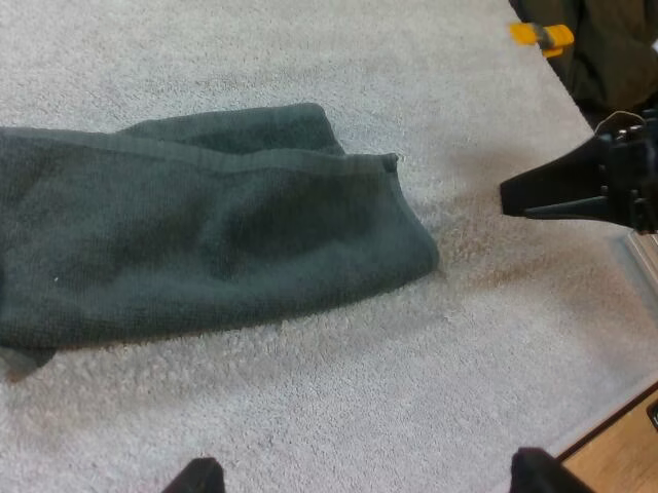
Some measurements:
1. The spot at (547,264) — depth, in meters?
Approximately 0.47 meters.
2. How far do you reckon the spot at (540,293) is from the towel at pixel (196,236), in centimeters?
Approximately 25 centimeters.
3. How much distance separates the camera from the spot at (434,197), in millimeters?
Approximately 439 millimeters.
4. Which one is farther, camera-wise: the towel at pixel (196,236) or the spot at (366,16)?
The spot at (366,16).
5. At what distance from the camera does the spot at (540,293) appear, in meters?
Approximately 0.45 meters.
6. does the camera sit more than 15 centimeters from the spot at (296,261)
Yes.
